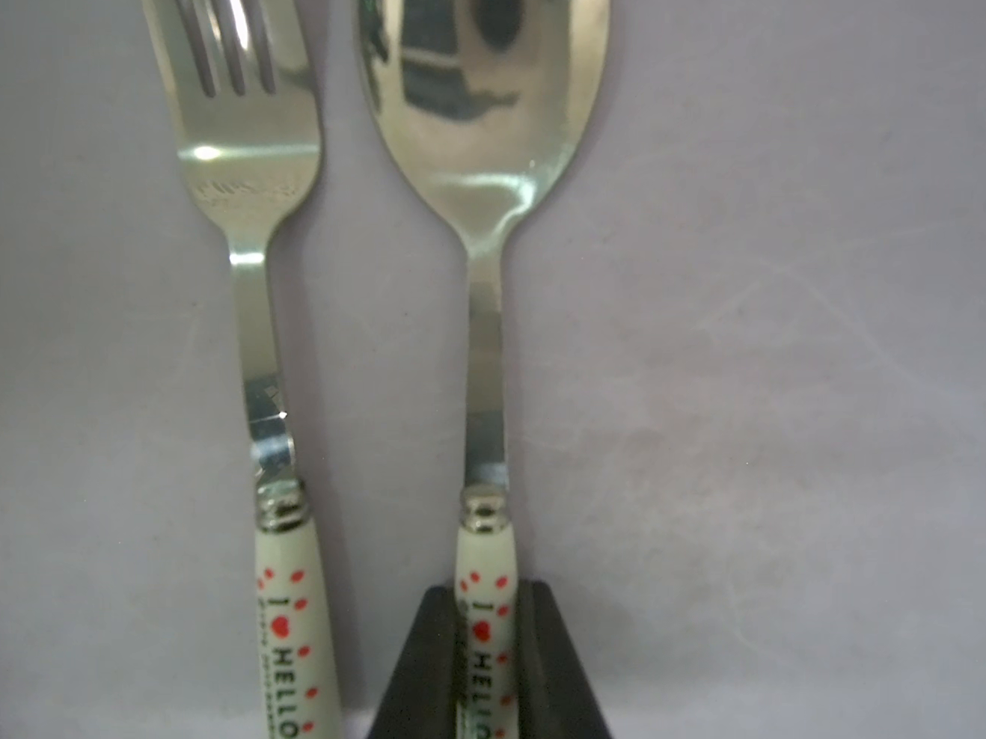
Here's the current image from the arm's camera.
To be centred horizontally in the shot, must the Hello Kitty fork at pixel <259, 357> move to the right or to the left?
Right

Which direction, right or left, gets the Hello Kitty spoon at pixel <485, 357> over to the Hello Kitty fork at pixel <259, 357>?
Left

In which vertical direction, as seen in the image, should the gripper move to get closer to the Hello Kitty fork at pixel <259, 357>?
Up

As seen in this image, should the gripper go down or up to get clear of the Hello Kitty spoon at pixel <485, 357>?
Down

